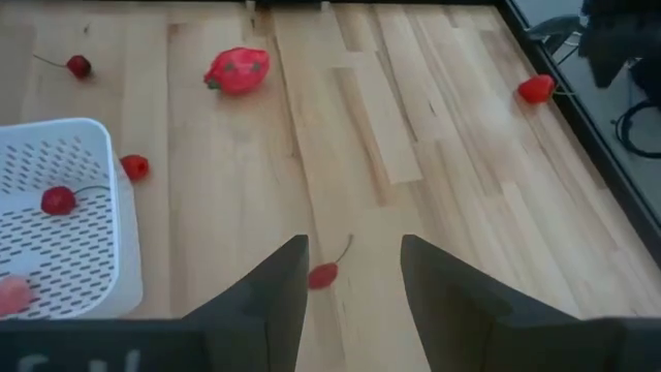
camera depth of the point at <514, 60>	51.3 cm.
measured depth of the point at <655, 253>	39.1 cm.
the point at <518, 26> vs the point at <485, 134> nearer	The point at <485, 134>.
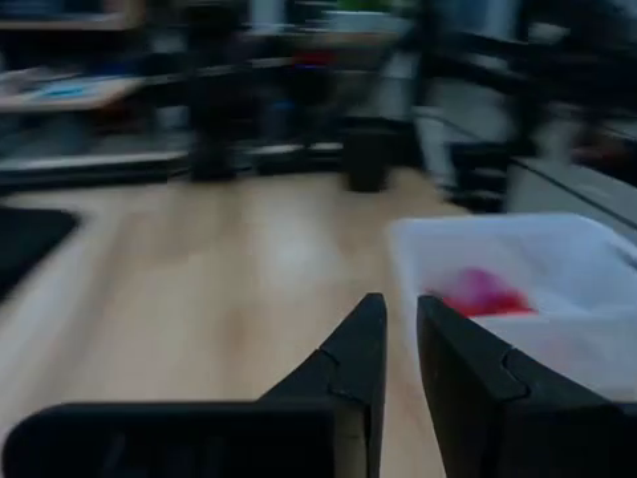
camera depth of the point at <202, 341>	38.7 cm.
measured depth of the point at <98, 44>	369.7 cm.
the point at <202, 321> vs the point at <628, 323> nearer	The point at <628, 323>.
